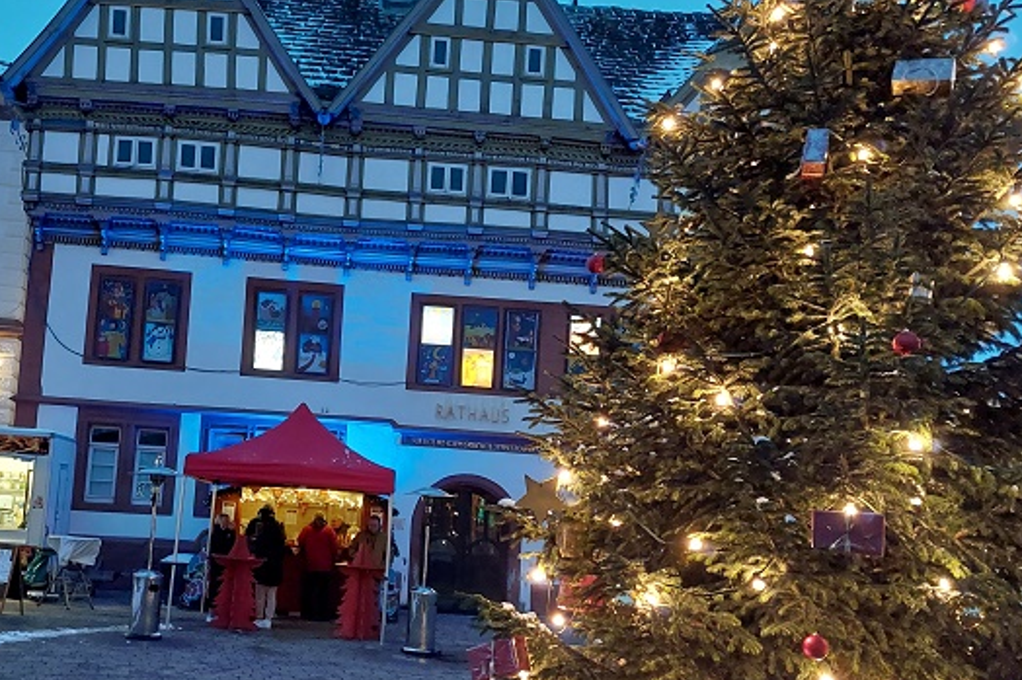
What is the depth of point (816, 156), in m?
6.833
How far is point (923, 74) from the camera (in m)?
6.273
